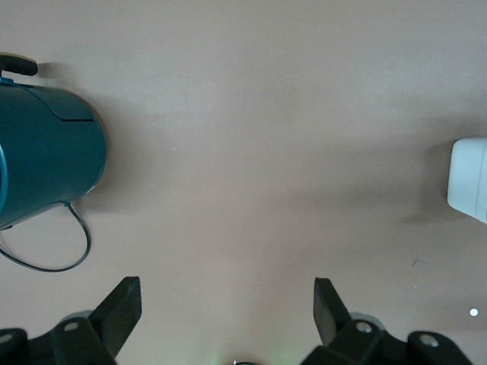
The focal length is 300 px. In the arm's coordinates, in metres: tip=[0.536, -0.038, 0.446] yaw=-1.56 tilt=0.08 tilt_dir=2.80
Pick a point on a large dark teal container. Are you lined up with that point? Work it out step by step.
Large dark teal container: at (53, 150)
Where the gripper would land: (247, 180)
Error right in the picture ≈ -0.291 m
Error up in the picture ≈ 0.074 m
Picture right, in the arm's axes = (cos(yaw), sin(yaw)) = (cos(-1.56), sin(-1.56)) = (0.011, -1.000)
Picture up, in the arm's axes = (-sin(yaw), cos(yaw)) = (1.000, 0.011)
Move = error right × picture right + error up × picture up = -0.291 × (0.011, -1.000) + 0.074 × (1.000, 0.011) = (0.071, 0.292) m
Target = tip + move = (0.536, -0.038) + (0.071, 0.292) = (0.607, 0.254) m
Length of the move = √(0.071² + 0.292²) = 0.301 m
Lined up (within 0.02 m)? 0.301 ≥ 0.02, so no
